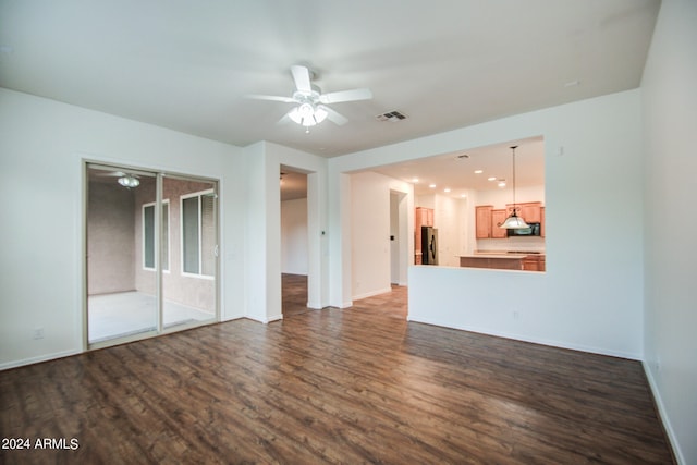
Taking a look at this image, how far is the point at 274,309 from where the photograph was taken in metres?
5.10

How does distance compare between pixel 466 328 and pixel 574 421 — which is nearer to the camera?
pixel 574 421

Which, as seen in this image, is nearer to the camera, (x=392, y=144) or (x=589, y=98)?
(x=589, y=98)

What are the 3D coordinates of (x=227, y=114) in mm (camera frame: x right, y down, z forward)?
(-1583, -1533, 3924)

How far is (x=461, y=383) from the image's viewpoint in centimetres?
283

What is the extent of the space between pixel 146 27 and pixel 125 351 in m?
3.59

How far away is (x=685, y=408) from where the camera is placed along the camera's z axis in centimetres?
172

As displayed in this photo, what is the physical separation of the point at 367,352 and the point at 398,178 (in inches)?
200

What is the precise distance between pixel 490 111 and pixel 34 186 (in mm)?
5458

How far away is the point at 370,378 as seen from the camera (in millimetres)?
2945

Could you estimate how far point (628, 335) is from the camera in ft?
11.0

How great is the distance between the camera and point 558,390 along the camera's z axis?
2699 millimetres

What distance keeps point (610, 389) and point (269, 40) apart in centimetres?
422

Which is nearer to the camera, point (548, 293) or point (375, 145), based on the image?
point (548, 293)

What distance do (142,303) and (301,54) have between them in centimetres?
404

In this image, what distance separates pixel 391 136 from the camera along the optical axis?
481 centimetres

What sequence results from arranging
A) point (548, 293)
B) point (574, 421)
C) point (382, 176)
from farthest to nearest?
point (382, 176), point (548, 293), point (574, 421)

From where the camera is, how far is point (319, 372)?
3.07 m

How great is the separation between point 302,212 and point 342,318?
23.7 ft

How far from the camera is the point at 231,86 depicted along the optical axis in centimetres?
319

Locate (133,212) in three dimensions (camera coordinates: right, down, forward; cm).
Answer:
(-307, -28, 429)

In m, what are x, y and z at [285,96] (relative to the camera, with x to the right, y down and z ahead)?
(-0.71, -1.54, 3.41)

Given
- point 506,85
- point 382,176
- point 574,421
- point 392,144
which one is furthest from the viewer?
point 382,176
